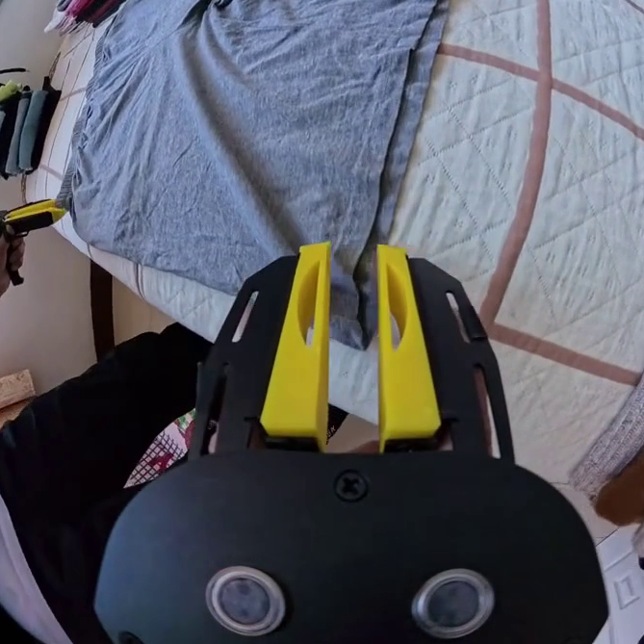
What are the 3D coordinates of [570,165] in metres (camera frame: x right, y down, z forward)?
(0.161, -0.098, 0.106)

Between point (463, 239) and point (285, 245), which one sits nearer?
point (463, 239)

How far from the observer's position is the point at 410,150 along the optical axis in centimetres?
14.5

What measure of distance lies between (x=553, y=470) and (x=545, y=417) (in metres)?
0.069

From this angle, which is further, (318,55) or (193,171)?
(193,171)

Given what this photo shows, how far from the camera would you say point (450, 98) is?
4.88 inches

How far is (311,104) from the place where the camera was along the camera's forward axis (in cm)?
15.7

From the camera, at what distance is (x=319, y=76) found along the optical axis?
148mm

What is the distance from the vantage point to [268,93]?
165 millimetres

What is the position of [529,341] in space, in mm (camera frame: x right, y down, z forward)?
(139, 18, 148)

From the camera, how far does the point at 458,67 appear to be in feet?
0.373

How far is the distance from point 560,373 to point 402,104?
22.2 cm

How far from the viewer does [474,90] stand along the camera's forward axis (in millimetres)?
116

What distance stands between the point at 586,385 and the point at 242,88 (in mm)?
371

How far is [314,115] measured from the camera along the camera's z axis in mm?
158

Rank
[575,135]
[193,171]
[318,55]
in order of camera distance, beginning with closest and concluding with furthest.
[575,135] < [318,55] < [193,171]

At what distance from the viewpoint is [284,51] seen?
0.491 feet

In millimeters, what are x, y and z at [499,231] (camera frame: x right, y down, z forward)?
(111, -55, 138)

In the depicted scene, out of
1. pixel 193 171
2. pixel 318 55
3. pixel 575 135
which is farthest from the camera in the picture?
pixel 193 171

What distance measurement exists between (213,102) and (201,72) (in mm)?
50

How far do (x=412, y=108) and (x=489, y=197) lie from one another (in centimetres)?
8.0

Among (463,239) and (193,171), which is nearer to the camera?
(463,239)

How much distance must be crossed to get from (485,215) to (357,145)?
98 mm
